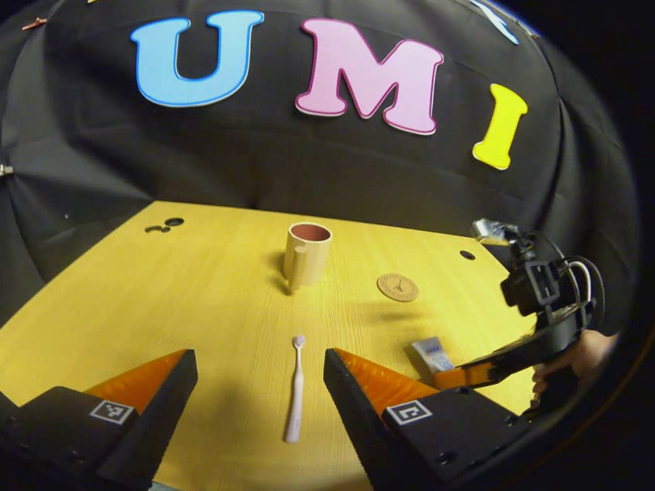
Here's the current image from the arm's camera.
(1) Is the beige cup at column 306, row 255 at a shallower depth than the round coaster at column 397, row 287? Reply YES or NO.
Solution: YES.
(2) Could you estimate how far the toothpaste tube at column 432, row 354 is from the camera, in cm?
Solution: 32.6cm or so.
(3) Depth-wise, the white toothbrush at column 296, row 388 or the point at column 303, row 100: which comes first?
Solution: The white toothbrush at column 296, row 388, I think.
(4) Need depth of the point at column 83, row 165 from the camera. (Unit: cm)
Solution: About 41.4cm from the camera.
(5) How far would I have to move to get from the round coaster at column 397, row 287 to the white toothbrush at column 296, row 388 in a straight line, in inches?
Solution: They're about 12.4in apart.
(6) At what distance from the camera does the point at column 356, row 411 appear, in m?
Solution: I'd say 0.092m.
